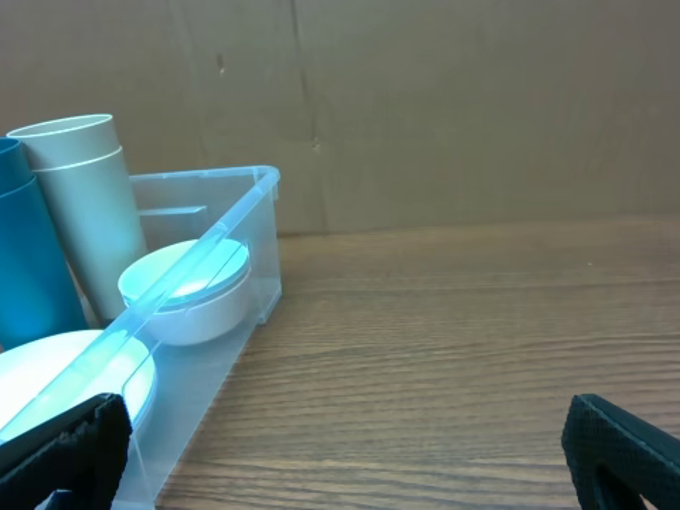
Question: what's the forward distance to the container at (210,206) from the fingertips along the gripper's axis
Round it.
Answer: Something like 41 centimetres.

Question: For alignment with the container at (210,206), is a left correction of the hand required? Reply YES or NO.
Answer: YES

